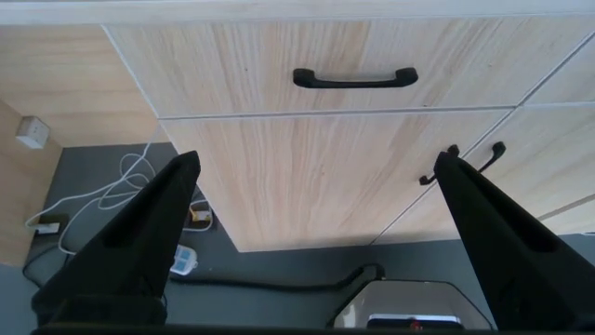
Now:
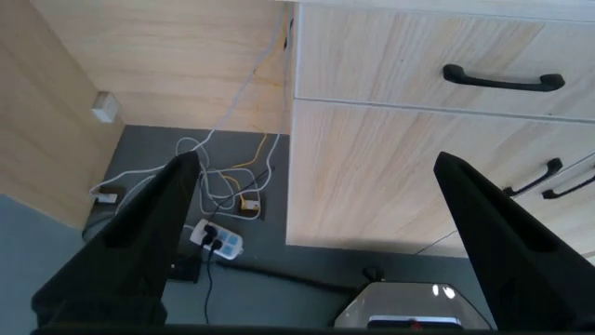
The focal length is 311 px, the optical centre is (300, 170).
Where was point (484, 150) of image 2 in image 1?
[381, 145]
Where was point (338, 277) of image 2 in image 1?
[296, 278]
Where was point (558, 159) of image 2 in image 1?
[455, 146]
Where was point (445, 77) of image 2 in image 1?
[296, 83]
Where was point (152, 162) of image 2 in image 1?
[95, 184]
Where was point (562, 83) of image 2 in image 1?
[416, 76]
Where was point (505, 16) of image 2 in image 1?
[324, 17]
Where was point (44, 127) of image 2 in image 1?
out of view
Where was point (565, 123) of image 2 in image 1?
[444, 112]
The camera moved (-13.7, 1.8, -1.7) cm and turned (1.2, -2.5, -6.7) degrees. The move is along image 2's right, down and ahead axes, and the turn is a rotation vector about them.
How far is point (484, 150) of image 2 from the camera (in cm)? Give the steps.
Match in image 1: (381, 145)
Lens distortion: small
Without the rotation = (381, 145) rotated by (-1.2, 2.5, 6.7) degrees = (398, 162)
Disparity in x = 398 - 484 = -86 px
Pixels from centre = 398 - 300 = 98 px
Depth = (focal length · move right - pixels from centre · move ahead) / disparity = (311 · (-13.7) - 98 · (-1.7)) / (-86) = (-4260.7 - (-166.6)) / (-86) = -4094.1 / (-86) = 47.6 cm
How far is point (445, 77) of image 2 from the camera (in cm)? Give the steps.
Match in image 1: (296, 83)
Lens distortion: small
Without the rotation = (296, 83) rotated by (-1.2, 2.5, 6.7) degrees = (319, 91)
Disparity in x = 319 - 445 = -126 px
Pixels from centre = 319 - 300 = 19 px
Depth = (focal length · move right - pixels from centre · move ahead) / disparity = (311 · (-13.7) - 19 · (-1.7)) / (-126) = (-4260.7 - (-32.3)) / (-126) = -4228.4 / (-126) = 33.6 cm
